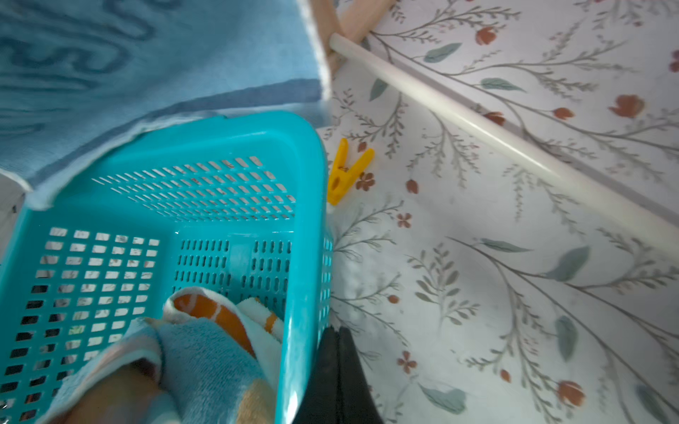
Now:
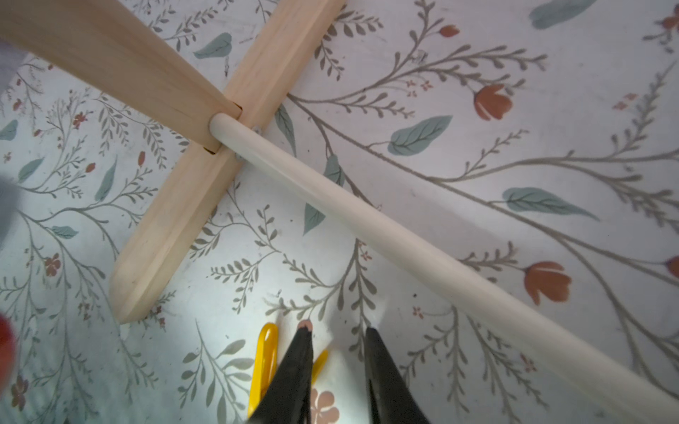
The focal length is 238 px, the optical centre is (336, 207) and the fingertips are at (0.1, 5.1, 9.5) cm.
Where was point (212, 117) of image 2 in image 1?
[331, 33]
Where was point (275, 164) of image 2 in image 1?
[365, 57]
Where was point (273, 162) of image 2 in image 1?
[364, 56]
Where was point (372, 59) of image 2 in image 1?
[423, 12]
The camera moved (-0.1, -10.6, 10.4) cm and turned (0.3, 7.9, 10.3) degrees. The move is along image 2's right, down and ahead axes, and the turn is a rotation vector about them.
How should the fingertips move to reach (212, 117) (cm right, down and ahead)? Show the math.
Same point in image 1: (331, 33)
Lens distortion: small, but non-square pixels can throw off triangulation
Depth by eye ≈ 12.1 cm
Right of the camera ≈ -6.3 cm
Down from the camera ≈ -4.3 cm
Offset = (right, down, depth) − fingertips = (-6.3, -4.3, 12.1) − (0.1, 5.1, 9.5) = (-6.4, -9.4, 2.6) cm
Between the fingers? no
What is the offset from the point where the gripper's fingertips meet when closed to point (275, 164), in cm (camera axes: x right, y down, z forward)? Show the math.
Same point in image 1: (365, 57)
Lens distortion: small, but non-square pixels can throw off triangulation
Depth by eye ≈ 11.0 cm
Right of the camera = (x − centre x) × depth ÷ focal length = (275 − 336) × 11.0 ÷ 238 = -2.8 cm
Down from the camera = (y − centre y) × depth ÷ focal length = (164 − 207) × 11.0 ÷ 238 = -2.0 cm
Offset = (right, down, depth) − fingertips = (-2.8, -2.0, 11.0) − (0.1, 5.1, 9.5) = (-2.9, -7.1, 1.5) cm
Between the fingers? no
